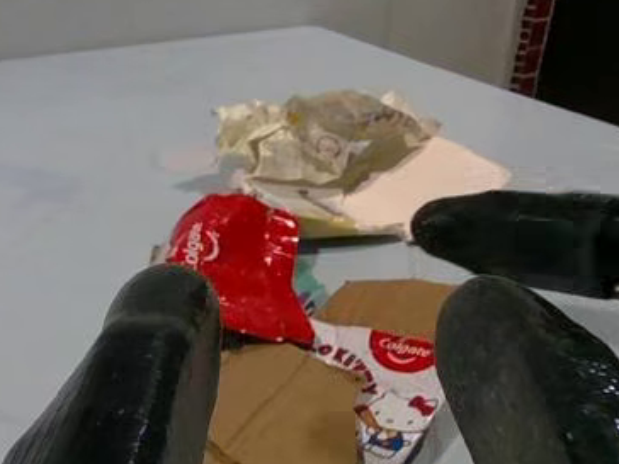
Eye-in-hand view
* **greater camera distance (the point at <390, 444>, the point at <487, 458>):** point at <390, 444>
* **the point at <432, 435> observed depth (inches):** 11
* **the point at <487, 458> → the point at <29, 391> length (inches):** 9
* **distance camera to the point at <177, 347> (inches):** 3
